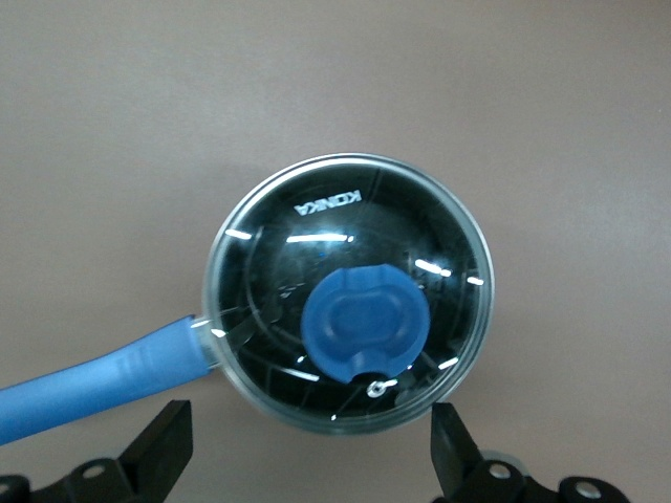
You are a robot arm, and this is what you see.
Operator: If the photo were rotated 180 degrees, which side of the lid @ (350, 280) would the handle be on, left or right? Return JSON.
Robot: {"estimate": "right"}
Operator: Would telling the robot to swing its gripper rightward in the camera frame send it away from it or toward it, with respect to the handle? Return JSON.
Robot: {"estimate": "away from it"}
